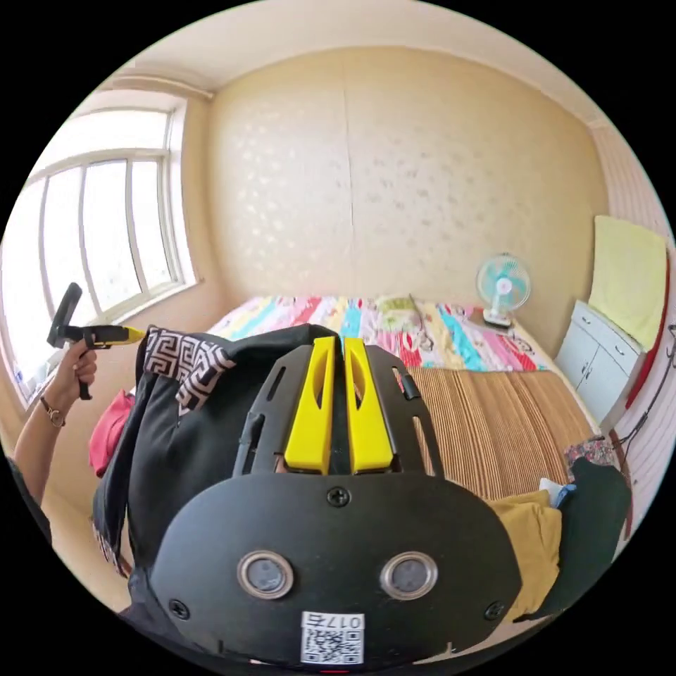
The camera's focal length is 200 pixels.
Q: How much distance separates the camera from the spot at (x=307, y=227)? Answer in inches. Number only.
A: 56.9
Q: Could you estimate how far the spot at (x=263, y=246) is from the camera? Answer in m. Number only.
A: 1.587
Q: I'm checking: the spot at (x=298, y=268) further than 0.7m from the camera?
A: Yes
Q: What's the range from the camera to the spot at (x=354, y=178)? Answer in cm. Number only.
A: 118.2
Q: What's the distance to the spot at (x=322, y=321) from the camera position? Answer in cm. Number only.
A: 131.1
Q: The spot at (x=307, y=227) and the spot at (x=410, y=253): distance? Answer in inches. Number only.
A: 33.6
